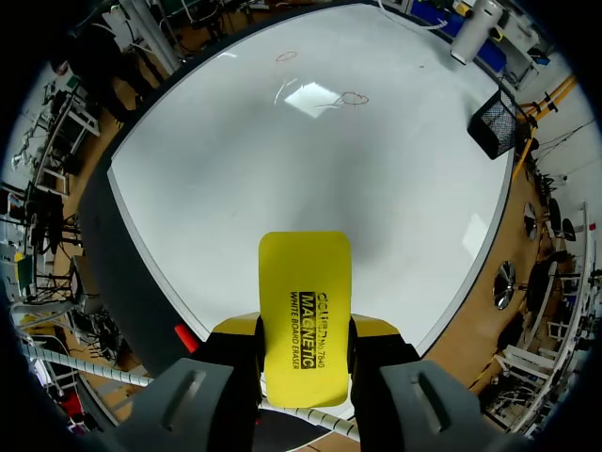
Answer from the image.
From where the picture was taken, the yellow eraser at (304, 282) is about 9.8 centimeters away.
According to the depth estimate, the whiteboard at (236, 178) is 21.1 centimeters from the camera.
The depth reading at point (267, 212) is 20.4 centimeters.
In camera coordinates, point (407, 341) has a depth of 17.9 centimeters.
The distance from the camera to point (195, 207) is 20.8 centimeters.
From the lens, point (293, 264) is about 10.0 centimeters away.
